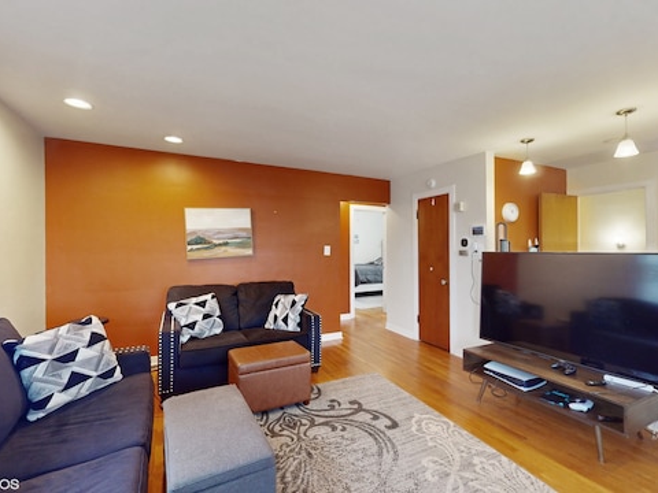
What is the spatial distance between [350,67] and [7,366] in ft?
7.60

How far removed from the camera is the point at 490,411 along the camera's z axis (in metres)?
2.60

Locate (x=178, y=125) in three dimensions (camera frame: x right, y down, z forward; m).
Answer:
(-1.25, -1.02, 2.94)

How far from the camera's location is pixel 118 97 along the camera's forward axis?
2.41m

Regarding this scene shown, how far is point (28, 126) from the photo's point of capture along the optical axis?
117 inches

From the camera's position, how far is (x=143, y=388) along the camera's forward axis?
2.11 meters

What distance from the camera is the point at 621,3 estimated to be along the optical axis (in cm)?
135

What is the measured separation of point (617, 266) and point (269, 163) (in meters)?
3.56

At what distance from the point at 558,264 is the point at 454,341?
73.1 inches

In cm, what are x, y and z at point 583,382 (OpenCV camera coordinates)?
(167, 89, 212)

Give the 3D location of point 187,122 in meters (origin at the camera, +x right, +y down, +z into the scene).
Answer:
(-1.15, -1.02, 2.86)

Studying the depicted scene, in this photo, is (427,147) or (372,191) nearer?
(427,147)

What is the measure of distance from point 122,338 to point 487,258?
3.70m

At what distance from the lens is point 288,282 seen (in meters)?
3.97

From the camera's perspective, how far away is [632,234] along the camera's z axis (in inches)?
186

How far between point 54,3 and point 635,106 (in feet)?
11.6

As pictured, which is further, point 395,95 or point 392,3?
point 395,95

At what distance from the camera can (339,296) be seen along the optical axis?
481cm

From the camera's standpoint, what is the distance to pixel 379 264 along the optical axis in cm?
843

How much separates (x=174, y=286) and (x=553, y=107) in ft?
12.4

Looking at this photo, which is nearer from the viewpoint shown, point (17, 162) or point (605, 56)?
point (605, 56)

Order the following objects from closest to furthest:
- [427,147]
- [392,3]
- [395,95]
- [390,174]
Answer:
[392,3] < [395,95] < [427,147] < [390,174]

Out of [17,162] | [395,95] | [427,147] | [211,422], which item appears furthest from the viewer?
[427,147]
